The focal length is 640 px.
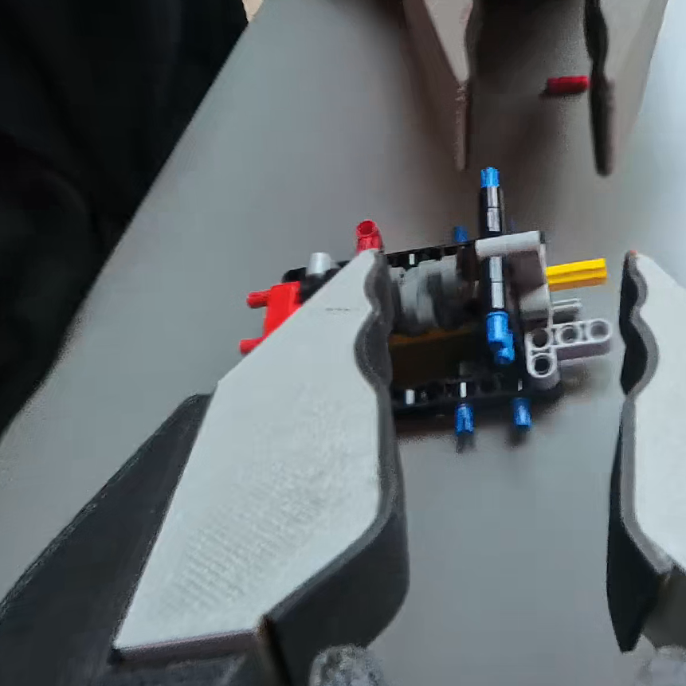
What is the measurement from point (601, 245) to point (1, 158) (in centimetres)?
20.4

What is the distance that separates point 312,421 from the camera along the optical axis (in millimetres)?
92

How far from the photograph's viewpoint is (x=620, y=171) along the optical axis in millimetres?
198

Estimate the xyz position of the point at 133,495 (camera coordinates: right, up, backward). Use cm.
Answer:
(-2.3, -1.8, -8.7)

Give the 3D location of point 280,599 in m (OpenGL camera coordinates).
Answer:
(-0.005, -0.026, -0.070)

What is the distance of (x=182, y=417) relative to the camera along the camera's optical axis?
0.319ft

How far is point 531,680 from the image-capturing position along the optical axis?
0.144m

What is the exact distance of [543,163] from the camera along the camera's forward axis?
214mm

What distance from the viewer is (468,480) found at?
174 mm

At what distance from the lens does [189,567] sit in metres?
0.076

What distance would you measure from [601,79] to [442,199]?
3.05 inches

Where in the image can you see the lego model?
(471, 315)

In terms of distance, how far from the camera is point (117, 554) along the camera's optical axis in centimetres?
7.9
